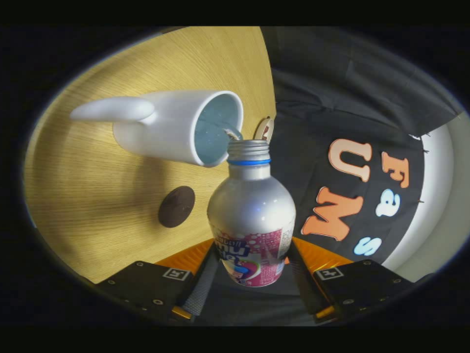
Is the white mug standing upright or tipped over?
The white mug is tipped sideways.
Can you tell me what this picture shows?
A gripper holds an open silver bottle next to a tilted white mug, with a wooden surface and a black cloth with colourful letters around them.
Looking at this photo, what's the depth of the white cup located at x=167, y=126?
Maybe 0.085 metres.
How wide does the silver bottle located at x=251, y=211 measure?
About 0.063 metres across.
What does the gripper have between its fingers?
A silver bottle
